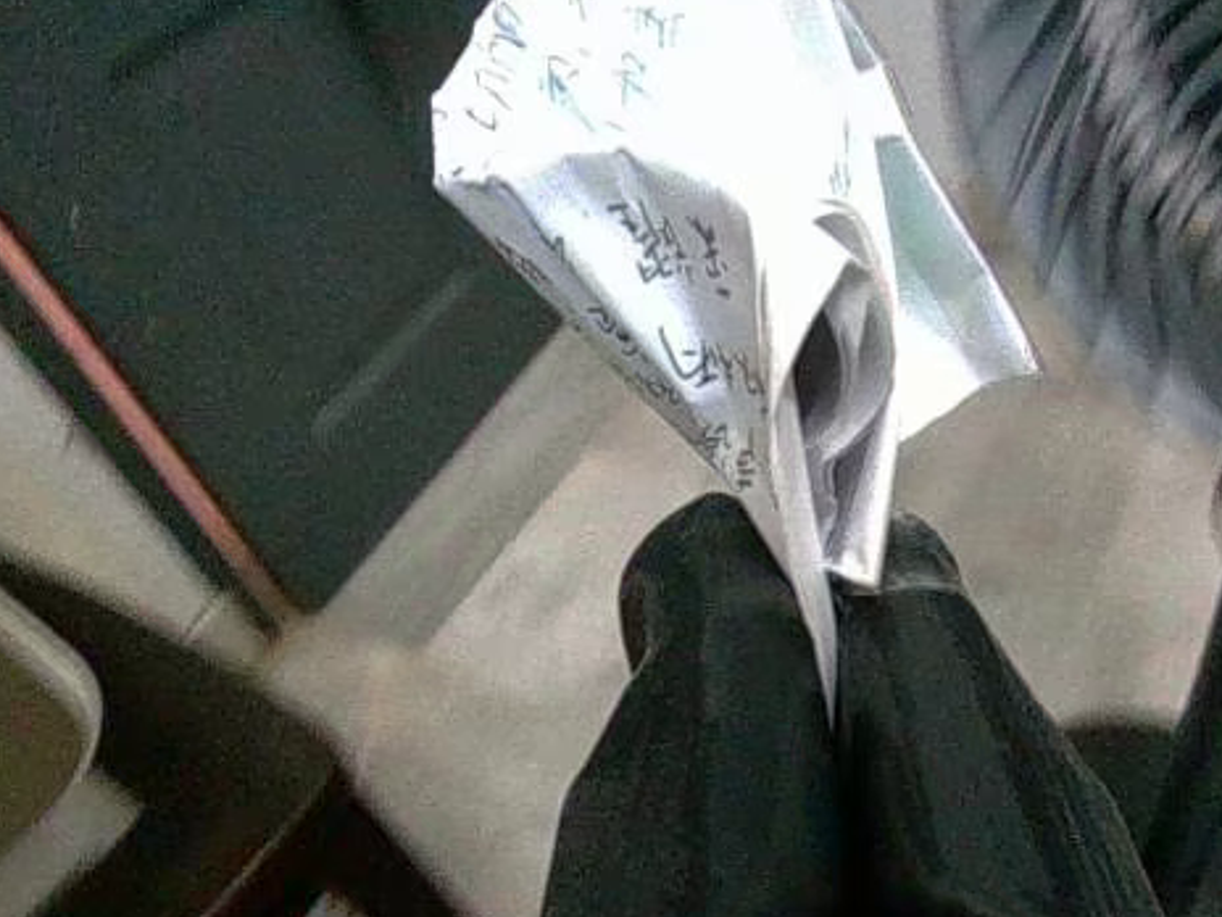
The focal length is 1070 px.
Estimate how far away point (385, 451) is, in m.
0.995
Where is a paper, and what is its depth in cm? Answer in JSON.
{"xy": [638, 188], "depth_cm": 8.5}
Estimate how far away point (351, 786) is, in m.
0.420
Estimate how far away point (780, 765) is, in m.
0.061
